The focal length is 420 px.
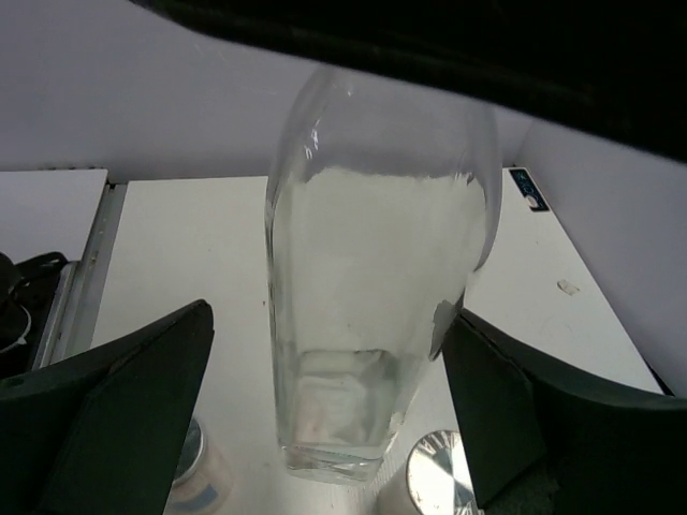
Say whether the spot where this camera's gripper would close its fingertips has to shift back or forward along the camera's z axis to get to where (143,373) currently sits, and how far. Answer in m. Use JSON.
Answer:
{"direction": "back", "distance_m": 0.051}

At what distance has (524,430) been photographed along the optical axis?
0.268 ft

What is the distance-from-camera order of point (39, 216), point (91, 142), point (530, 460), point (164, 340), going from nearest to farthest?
1. point (530, 460)
2. point (164, 340)
3. point (39, 216)
4. point (91, 142)

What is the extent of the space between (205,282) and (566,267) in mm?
531

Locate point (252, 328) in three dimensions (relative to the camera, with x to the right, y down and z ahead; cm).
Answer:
(-11.5, 8.2, 53.2)

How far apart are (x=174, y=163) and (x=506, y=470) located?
728 mm

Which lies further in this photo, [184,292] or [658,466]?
[184,292]

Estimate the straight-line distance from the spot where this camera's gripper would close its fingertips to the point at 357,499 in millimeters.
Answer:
352

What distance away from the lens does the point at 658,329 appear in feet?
1.82

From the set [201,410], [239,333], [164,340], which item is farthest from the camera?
[239,333]

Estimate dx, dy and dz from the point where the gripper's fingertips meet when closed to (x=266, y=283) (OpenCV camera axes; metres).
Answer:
(-0.099, 0.011, 0.427)

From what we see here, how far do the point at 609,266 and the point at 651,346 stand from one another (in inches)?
4.84

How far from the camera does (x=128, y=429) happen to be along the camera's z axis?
9.2 centimetres

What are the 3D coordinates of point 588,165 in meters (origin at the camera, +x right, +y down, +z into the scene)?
(0.378, -0.152, 0.643)

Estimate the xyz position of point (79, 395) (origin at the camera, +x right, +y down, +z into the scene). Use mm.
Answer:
(-47, 24, 74)

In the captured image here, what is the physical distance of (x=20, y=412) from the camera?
0.200ft

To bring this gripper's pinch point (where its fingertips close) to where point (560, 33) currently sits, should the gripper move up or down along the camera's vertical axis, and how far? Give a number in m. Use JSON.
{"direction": "up", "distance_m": 0.041}

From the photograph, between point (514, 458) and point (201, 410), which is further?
point (201, 410)

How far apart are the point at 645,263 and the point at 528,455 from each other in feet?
2.01

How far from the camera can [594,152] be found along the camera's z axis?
632 mm

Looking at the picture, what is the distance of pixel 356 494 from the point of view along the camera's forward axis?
0.42 m

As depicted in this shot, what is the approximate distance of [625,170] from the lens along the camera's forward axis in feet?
1.91

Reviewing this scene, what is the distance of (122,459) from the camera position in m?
0.09

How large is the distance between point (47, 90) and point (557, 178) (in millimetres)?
795

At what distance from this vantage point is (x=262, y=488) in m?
0.42

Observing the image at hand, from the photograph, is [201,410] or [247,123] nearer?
[201,410]

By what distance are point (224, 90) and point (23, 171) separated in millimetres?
357
